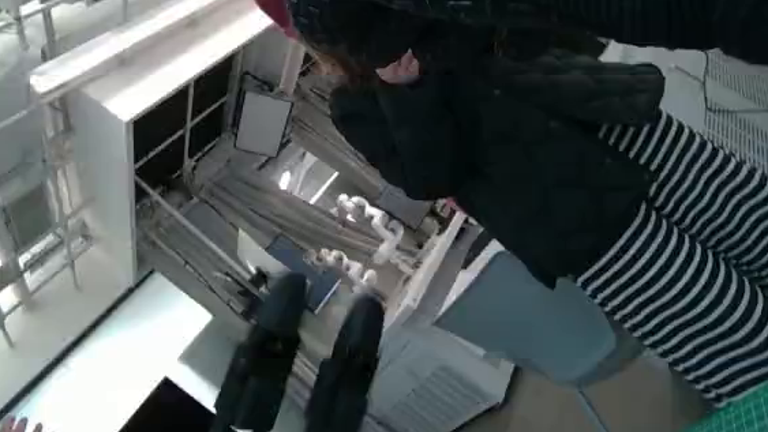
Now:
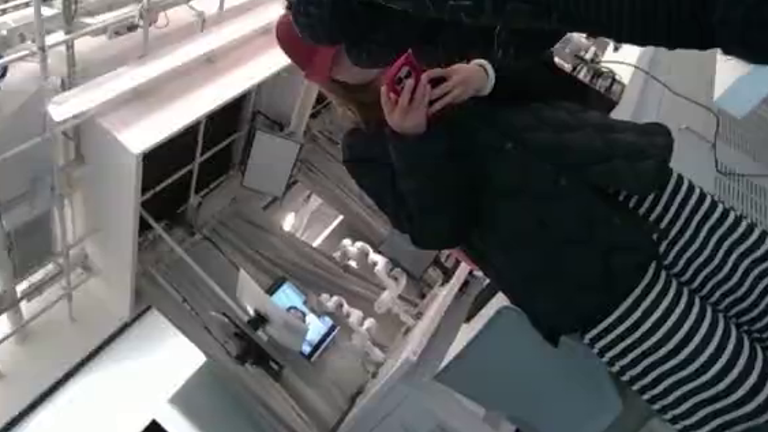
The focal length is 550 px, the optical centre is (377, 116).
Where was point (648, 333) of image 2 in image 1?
[641, 272]
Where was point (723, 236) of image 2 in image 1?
[713, 175]
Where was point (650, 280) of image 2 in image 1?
[640, 221]
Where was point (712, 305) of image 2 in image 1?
[702, 243]
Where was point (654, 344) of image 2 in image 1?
[646, 283]
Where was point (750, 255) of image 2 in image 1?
[739, 192]
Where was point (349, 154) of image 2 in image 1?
[339, 112]
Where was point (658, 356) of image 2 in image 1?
[650, 292]
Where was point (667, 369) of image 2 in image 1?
[660, 304]
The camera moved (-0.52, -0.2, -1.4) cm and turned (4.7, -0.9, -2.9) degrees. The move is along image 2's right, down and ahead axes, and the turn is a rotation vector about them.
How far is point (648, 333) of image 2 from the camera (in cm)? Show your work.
Match in image 1: (641, 272)
Lens distortion: small
Corrected for the turn = (641, 272) rotated by (-4.7, 0.9, 2.9) degrees = (650, 337)
Parallax in y = 337 - 333 = 4 px, too small to triangulate
Depth by eye ≈ 83.1 cm
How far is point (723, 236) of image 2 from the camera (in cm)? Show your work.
Match in image 1: (713, 175)
Lens distortion: small
Corrected for the turn = (713, 175) rotated by (-4.7, 0.9, 2.9) degrees = (725, 240)
Parallax in y = 240 - 236 = 4 px, too small to triangulate
Depth by eye ≈ 87.2 cm
